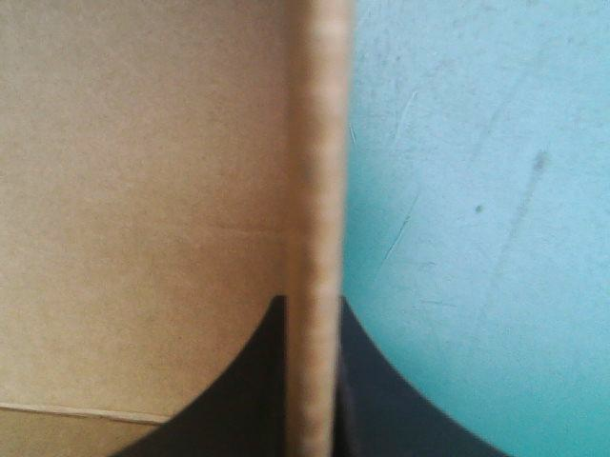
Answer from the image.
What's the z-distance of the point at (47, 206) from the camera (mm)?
Looks like 161 mm.
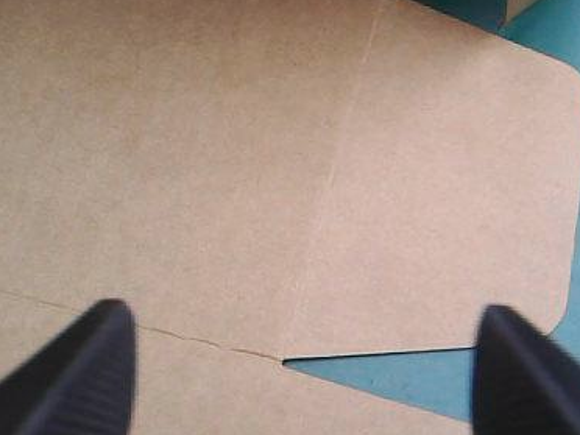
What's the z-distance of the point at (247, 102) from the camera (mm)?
Looks like 342 mm.
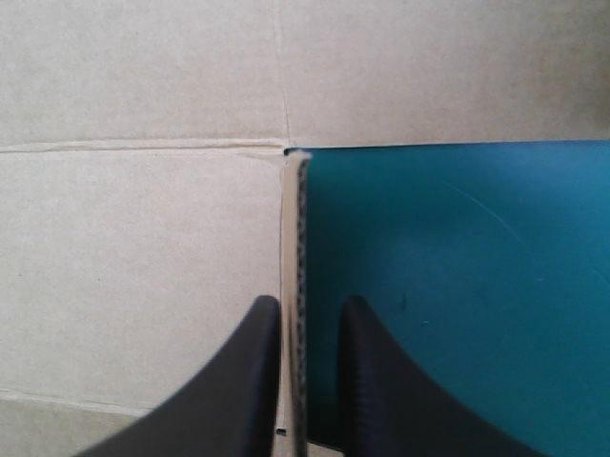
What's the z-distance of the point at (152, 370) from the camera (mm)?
Looks like 206 mm.
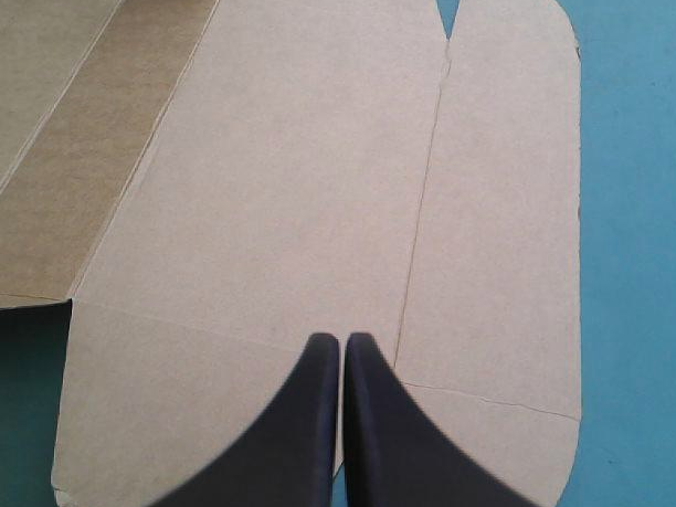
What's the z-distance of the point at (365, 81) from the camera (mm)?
Looks like 398 mm.
